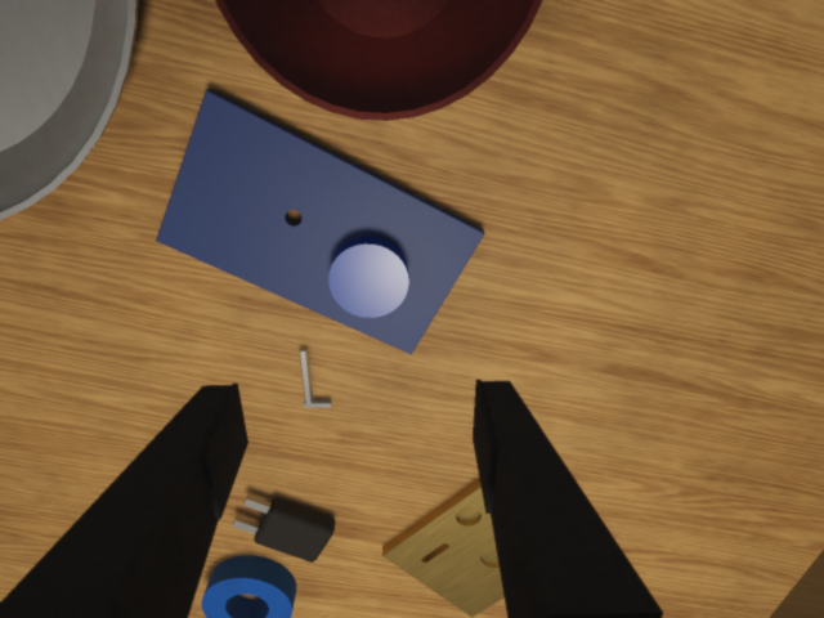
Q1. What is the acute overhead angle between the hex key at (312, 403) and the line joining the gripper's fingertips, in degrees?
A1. 90 deg.

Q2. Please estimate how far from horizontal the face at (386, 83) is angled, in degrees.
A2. 54 deg.

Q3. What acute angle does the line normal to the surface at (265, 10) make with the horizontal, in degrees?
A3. 35 deg.

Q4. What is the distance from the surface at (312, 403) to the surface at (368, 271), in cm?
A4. 10 cm.

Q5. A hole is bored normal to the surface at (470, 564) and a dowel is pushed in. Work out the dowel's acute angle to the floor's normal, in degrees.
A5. 0 deg.

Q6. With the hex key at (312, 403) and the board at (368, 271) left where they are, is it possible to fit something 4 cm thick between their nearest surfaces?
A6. No.

